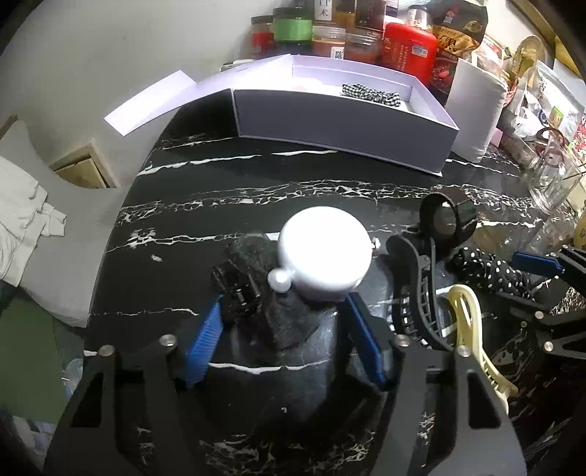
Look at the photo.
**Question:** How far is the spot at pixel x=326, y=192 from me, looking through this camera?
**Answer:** 0.178 meters.

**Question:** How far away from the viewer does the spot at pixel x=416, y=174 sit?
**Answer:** 0.192 meters.

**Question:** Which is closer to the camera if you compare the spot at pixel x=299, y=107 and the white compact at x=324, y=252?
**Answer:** The white compact at x=324, y=252.

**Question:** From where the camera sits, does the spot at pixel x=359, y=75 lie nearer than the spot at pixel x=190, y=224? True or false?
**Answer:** False.

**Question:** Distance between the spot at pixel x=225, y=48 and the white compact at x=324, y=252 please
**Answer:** 0.577 meters.

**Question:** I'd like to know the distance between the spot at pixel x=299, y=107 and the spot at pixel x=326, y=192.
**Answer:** 0.089 meters.

